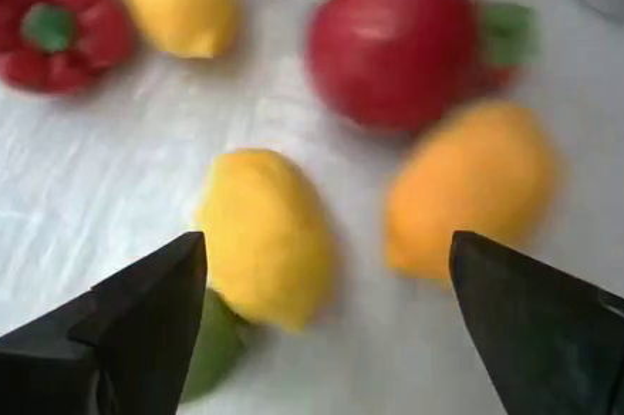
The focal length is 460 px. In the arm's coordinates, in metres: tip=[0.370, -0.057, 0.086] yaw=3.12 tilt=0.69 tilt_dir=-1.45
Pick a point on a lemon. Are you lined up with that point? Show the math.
Lemon: at (269, 235)
Going straight down, the gripper lands at: (333, 279)
Offset right in the picture ≈ -0.021 m
Offset up in the picture ≈ 0.014 m
Picture right, in the arm's axes = (cos(yaw), sin(yaw)) = (cos(3.12), sin(3.12)) = (-1.000, 0.022)
Picture up, in the arm's axes = (-sin(yaw), cos(yaw)) = (-0.022, -1.000)
Move = offset right × picture right + offset up × picture up = -0.021 × (-1.000, 0.022) + 0.014 × (-0.022, -1.000) = (0.021, -0.014) m
Goal = tip + move = (0.370, -0.057) + (0.021, -0.014) = (0.391, -0.071) m
Distance to move = √(0.021² + (-0.014)²) = 0.025 m
Lined up (within 0.02 m)? 0.025 ≥ 0.02, so no
